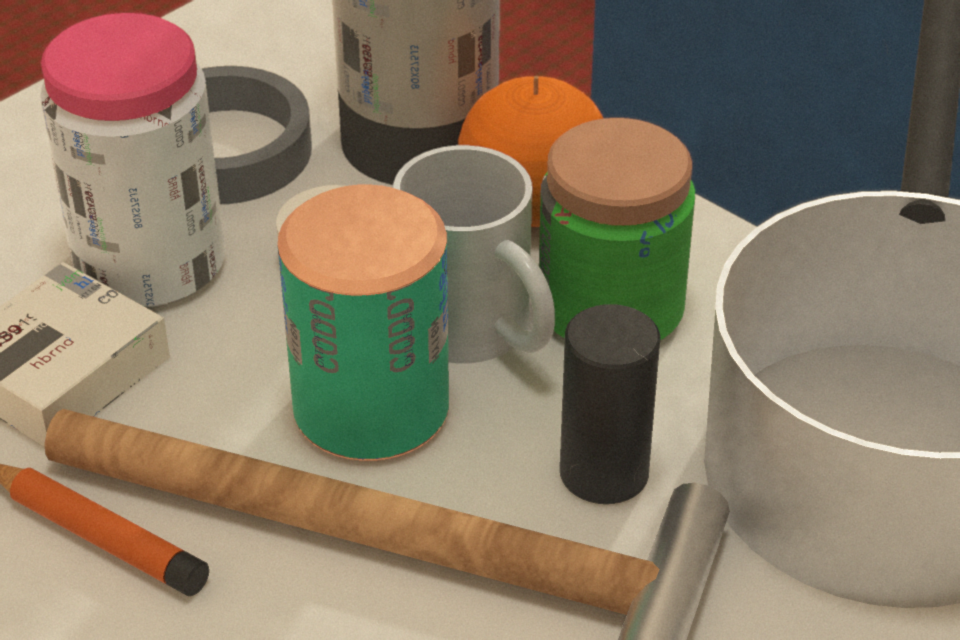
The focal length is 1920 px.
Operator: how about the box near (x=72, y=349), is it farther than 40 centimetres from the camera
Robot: yes
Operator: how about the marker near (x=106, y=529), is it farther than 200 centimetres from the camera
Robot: no
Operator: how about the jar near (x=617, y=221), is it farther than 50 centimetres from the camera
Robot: yes
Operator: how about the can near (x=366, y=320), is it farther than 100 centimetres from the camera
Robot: no
